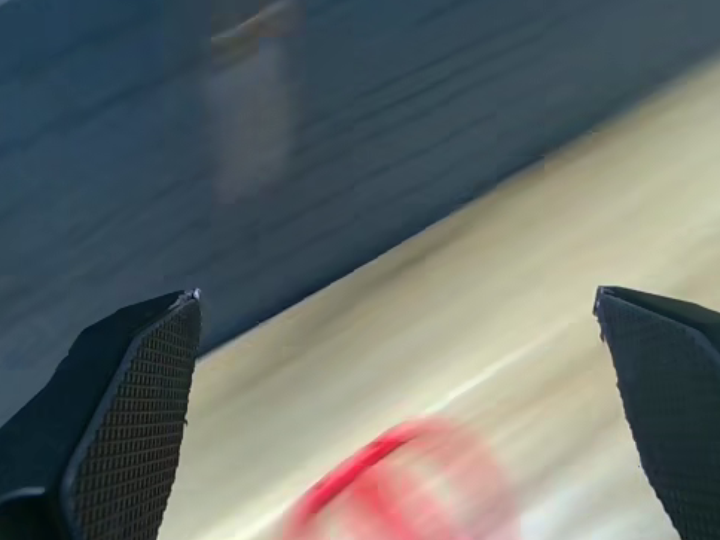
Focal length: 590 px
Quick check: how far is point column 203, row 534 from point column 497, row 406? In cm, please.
14.8 centimeters.
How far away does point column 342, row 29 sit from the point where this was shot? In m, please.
0.228 meters.
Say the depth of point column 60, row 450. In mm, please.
60 millimeters.
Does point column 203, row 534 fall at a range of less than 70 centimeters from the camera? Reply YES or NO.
YES.
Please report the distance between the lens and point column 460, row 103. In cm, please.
29.2 centimeters.
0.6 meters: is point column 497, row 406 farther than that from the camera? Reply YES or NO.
NO.
